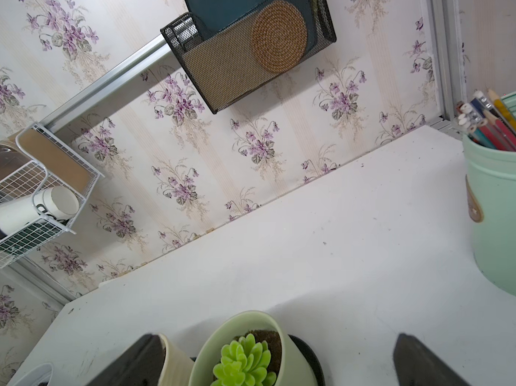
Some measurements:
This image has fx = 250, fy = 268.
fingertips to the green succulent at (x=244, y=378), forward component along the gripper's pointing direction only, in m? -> Around 0.068 m to go.
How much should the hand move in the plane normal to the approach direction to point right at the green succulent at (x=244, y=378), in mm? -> You'd move 25 mm to the left and 132 mm down.
